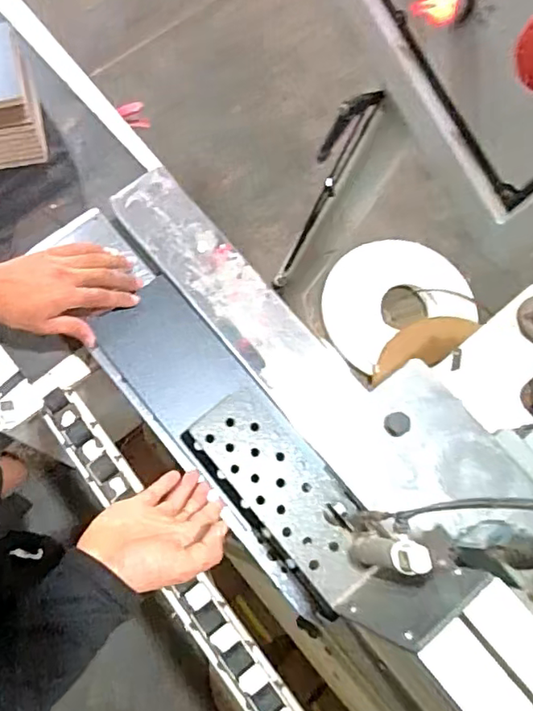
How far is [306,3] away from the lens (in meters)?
1.938

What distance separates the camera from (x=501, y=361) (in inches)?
43.67

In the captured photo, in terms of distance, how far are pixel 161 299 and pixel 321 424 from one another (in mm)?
237

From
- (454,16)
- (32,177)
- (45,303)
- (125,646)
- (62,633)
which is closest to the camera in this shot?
(454,16)

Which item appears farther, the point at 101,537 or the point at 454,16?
the point at 101,537

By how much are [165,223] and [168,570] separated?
0.406 metres

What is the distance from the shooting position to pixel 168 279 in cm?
68.3

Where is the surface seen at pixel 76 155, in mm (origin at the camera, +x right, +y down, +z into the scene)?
(-288, -299, 798)

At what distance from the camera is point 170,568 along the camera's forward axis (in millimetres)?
497

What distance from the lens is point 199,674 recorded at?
1335 millimetres

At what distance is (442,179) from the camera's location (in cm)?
193.3

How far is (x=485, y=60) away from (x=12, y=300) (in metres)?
0.481

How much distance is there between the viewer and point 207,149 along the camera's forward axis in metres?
1.838

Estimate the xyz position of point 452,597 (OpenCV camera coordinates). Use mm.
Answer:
(128, 177, 456)

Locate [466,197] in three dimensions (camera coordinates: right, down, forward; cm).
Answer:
(58.3, -49.8, 191.6)

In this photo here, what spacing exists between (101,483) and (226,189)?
134.6cm

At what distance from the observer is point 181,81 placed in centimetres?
187.2

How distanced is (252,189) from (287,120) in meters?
0.268

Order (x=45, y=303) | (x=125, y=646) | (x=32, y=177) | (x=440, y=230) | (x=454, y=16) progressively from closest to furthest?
(x=454, y=16), (x=45, y=303), (x=32, y=177), (x=125, y=646), (x=440, y=230)

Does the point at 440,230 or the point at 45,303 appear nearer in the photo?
the point at 45,303

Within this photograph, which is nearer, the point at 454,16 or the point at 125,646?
the point at 454,16

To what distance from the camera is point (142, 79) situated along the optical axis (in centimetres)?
185.7

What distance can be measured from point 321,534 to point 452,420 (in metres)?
0.219
